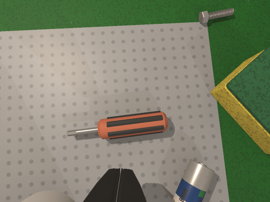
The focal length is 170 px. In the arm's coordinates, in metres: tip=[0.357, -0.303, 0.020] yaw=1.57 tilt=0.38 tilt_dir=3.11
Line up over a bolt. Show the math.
Bolt: at (214, 14)
Spot straight below the gripper: (123, 158)
Error right in the picture ~ 0.100 m
Error up in the picture ~ 0.171 m
Picture right, in the arm's axes = (cos(yaw), sin(yaw)) = (cos(1.57), sin(1.57)) = (0.001, 1.000)
Picture up, in the arm's axes = (-sin(yaw), cos(yaw)) = (-1.000, 0.001)
Move = error right * picture right + error up * picture up = 0.100 * (0.001, 1.000) + 0.171 * (-1.000, 0.001) = (-0.171, 0.100) m
Goal = tip + move = (0.357, -0.303) + (-0.171, 0.100) = (0.186, -0.203) m
Length of the move = sqrt((-0.171)**2 + 0.100**2) = 0.198 m
Already lined up (within 0.02 m)? 0.198 >= 0.02, so no
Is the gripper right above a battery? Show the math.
Battery: at (192, 189)
Spot straight below the gripper: (123, 158)
Error right in the picture ~ 0.068 m
Error up in the picture ~ -0.022 m
Picture right, in the arm's axes = (cos(yaw), sin(yaw)) = (cos(1.57), sin(1.57)) = (0.001, 1.000)
Picture up, in the arm's axes = (-sin(yaw), cos(yaw)) = (-1.000, 0.001)
Move = error right * picture right + error up * picture up = 0.068 * (0.001, 1.000) + (-0.022) * (-1.000, 0.001) = (0.022, 0.068) m
Goal = tip + move = (0.357, -0.303) + (0.022, 0.068) = (0.379, -0.235) m
Length of the move = sqrt(0.022**2 + 0.068**2) = 0.071 m
Lined up (within 0.02 m)? 0.071 >= 0.02, so no
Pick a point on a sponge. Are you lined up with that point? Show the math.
Sponge: at (261, 101)
Spot straight below the gripper: (123, 158)
Error right in the picture ~ 0.128 m
Error up in the picture ~ 0.064 m
Picture right, in the arm's axes = (cos(yaw), sin(yaw)) = (cos(1.57), sin(1.57)) = (0.001, 1.000)
Picture up, in the arm's axes = (-sin(yaw), cos(yaw)) = (-1.000, 0.001)
Move = error right * picture right + error up * picture up = 0.128 * (0.001, 1.000) + 0.064 * (-1.000, 0.001) = (-0.064, 0.128) m
Goal = tip + move = (0.357, -0.303) + (-0.064, 0.128) = (0.293, -0.175) m
Length of the move = sqrt((-0.064)**2 + 0.128**2) = 0.143 m
Lined up (within 0.02 m)? 0.143 >= 0.02, so no
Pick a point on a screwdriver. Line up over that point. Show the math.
Screwdriver: at (127, 126)
Spot straight below the gripper: (123, 158)
Error right in the picture ~ 0.003 m
Error up in the picture ~ 0.036 m
Picture right, in the arm's axes = (cos(yaw), sin(yaw)) = (cos(1.57), sin(1.57)) = (0.001, 1.000)
Picture up, in the arm's axes = (-sin(yaw), cos(yaw)) = (-1.000, 0.001)
Move = error right * picture right + error up * picture up = 0.003 * (0.001, 1.000) + 0.036 * (-1.000, 0.001) = (-0.036, 0.003) m
Goal = tip + move = (0.357, -0.303) + (-0.036, 0.003) = (0.321, -0.300) m
Length of the move = sqrt((-0.036)**2 + 0.003**2) = 0.036 m
Already lined up (within 0.02 m)? 0.036 >= 0.02, so no
